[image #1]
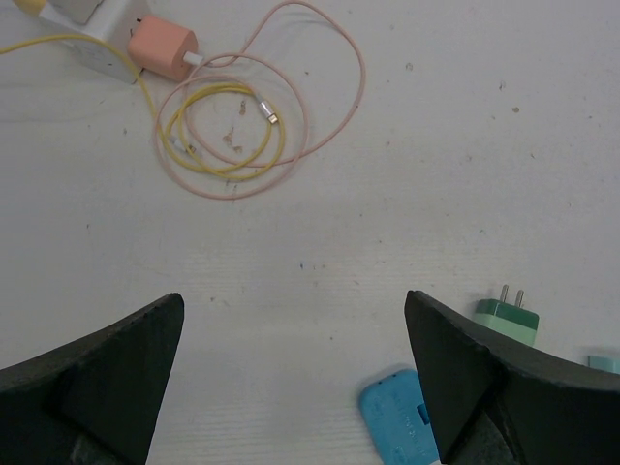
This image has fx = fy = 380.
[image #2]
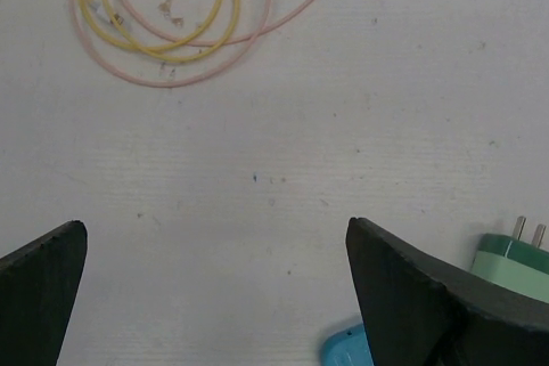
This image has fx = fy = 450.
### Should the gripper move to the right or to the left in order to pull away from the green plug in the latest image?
left

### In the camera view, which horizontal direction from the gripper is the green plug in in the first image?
right

